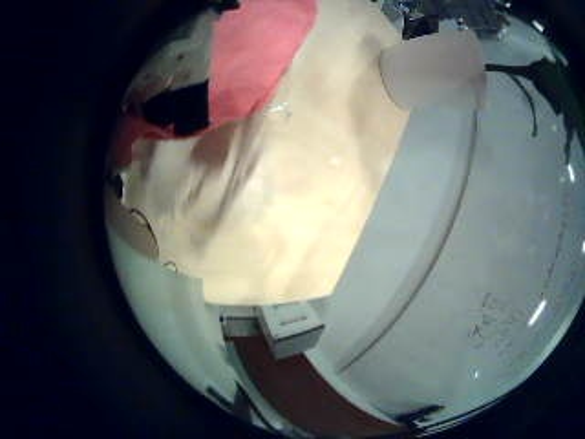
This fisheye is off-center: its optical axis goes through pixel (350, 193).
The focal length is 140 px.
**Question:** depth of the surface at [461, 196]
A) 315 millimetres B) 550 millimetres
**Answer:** B)

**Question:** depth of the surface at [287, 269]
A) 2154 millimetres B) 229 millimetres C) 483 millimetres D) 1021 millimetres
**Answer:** B)

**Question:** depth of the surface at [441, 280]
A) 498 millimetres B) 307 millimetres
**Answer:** A)

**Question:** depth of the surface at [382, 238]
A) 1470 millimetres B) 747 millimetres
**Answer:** B)

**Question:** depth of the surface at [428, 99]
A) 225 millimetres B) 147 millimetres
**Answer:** A)

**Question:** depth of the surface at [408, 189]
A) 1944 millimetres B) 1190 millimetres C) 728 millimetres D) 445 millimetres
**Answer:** C)

